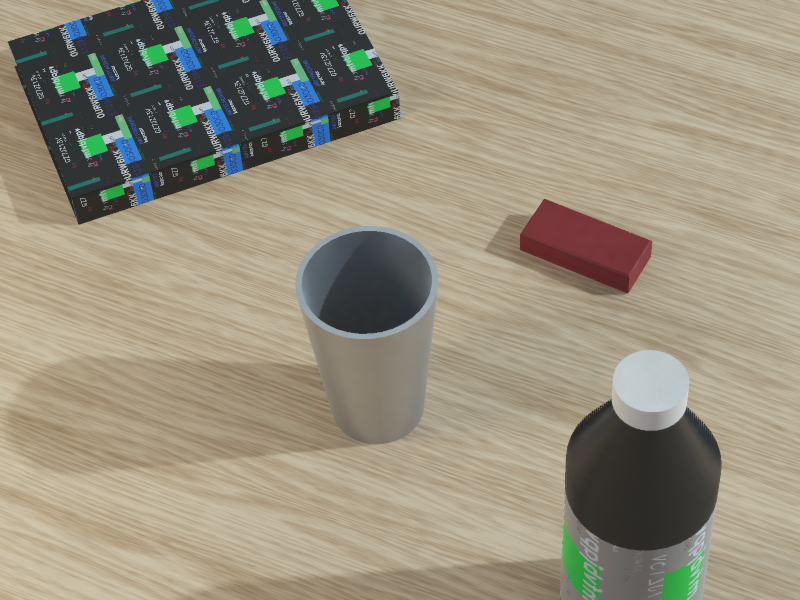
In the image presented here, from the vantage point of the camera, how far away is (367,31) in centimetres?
120.0

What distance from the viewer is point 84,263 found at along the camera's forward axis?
1.10 metres

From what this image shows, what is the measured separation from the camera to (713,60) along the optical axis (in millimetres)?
1174

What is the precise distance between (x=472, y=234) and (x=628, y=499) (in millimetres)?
300

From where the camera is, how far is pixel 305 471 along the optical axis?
1.02 metres

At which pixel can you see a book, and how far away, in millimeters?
(196,92), 1147 millimeters

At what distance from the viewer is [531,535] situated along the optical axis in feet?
3.24

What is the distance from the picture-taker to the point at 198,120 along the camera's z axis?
1.13 m

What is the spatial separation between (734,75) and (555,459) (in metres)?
0.28

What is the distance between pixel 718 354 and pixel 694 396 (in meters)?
0.03

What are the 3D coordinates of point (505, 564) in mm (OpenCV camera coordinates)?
(50, 126, 979)

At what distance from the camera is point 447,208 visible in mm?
1115

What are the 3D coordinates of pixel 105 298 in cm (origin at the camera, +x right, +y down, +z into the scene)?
(-15.6, -0.1, 108.8)

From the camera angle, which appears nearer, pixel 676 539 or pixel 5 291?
pixel 676 539

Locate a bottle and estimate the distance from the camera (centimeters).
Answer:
(640, 490), 82.9 centimeters

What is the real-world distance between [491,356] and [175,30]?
0.928 feet

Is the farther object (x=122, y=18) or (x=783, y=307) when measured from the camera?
(x=122, y=18)

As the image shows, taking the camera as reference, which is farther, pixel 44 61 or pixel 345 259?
pixel 44 61

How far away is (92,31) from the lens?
117.9 centimetres
